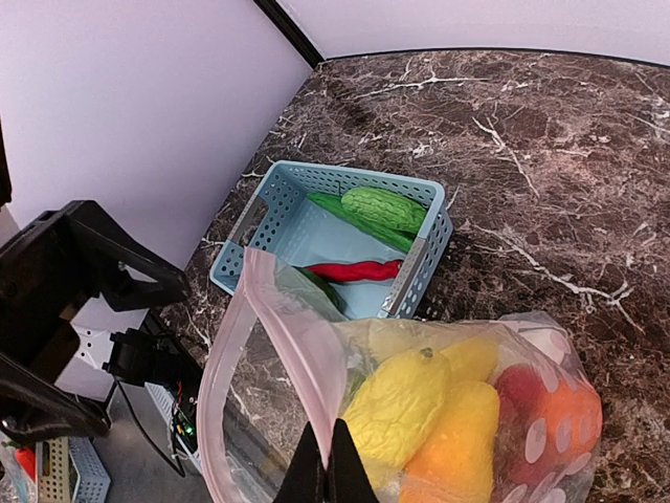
1. Between the spot at (294,480) and the spot at (198,224), which is at greater depth?
the spot at (198,224)
2. How far back from the spot at (573,189) is the spot at (550,107) along the optical axis? No need to be exact. Write numbers in words.
fifty-seven millimetres
3. What's the length of the vector from the spot at (213,84) to the spot at (237,88)? No need to be exact. Write numbers in words.
sixty-two millimetres
